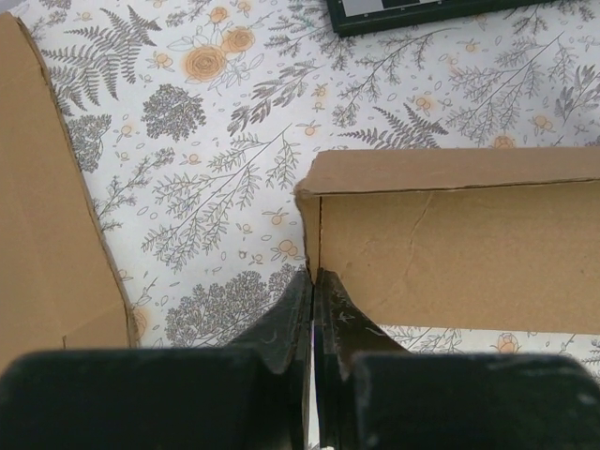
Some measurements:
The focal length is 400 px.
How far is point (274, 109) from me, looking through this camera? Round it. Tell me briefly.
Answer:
Around 38 centimeters.
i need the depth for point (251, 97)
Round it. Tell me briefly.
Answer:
The camera is 38 centimeters from point (251, 97).
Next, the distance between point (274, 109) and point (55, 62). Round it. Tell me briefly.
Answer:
Estimated: 23 centimeters.
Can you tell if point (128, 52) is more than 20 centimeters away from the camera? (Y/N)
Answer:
Y
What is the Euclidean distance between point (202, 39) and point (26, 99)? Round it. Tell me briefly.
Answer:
approx 17 centimeters
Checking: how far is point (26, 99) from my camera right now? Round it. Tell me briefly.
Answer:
Point (26, 99) sits about 39 centimeters away.
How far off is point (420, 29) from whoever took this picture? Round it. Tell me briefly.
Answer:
The camera is 39 centimeters from point (420, 29).
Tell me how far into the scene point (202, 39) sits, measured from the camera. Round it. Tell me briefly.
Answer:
Maybe 40 centimeters.
